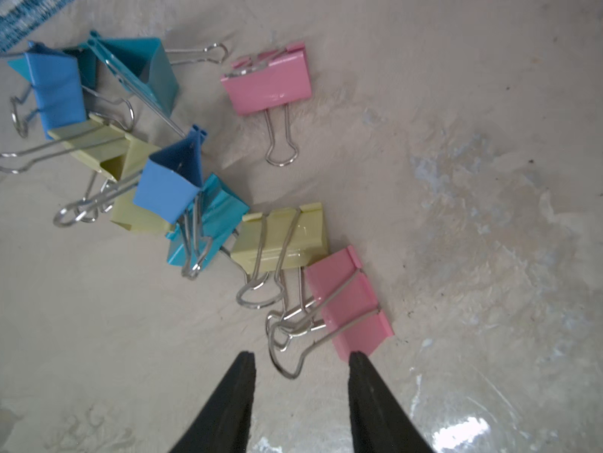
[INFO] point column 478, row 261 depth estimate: 14.1 cm.
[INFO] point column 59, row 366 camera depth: 18.8 cm.
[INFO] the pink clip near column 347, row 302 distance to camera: 13.9 cm.
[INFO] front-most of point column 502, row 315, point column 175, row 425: Point column 502, row 315.
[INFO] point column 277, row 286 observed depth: 16.2 cm.
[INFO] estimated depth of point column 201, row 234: 14.0 cm.
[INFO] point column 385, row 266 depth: 15.0 cm.
